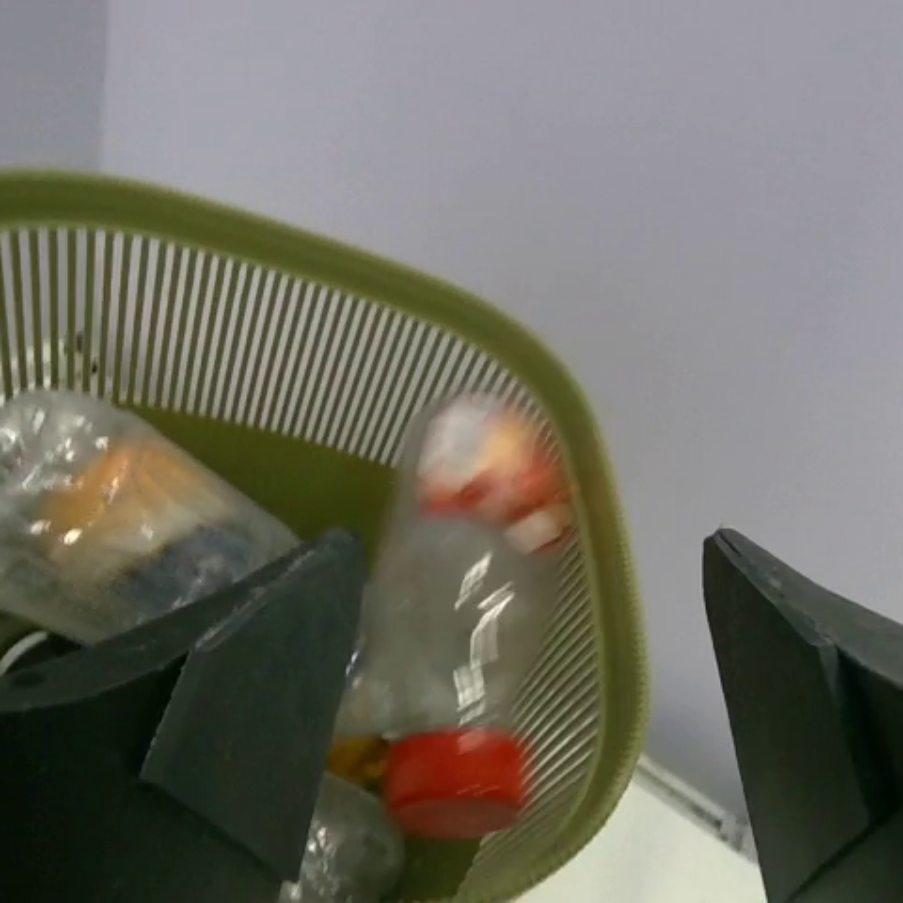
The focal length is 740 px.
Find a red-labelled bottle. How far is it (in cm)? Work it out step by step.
Pixel: (461, 591)
Edge pixels: (420, 835), (492, 399)
Apparent size = √((492 − 420)² + (835 − 399)²) = 442 px
Real size ≈ 17.0 cm
Depth = focal length × real size / apparent size = 740 × 17.0 / 442 = 28.5 cm
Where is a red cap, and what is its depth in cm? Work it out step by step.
Pixel: (452, 781)
Edge pixels: (455, 730), (455, 838)
Apparent size = 838 − 730 = 108 px
Real size ≈ 3.7 cm
Depth = focal length × real size / apparent size = 740 × 3.7 / 108 = 25.4 cm
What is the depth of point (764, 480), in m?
0.43
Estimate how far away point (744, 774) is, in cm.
12.1
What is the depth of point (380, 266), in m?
0.30
